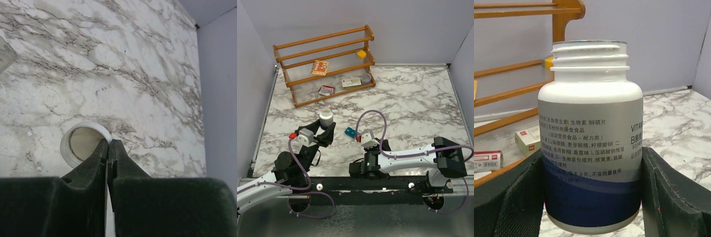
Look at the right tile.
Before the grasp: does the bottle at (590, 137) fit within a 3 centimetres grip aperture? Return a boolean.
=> False
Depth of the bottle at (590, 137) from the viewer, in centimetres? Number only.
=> 11
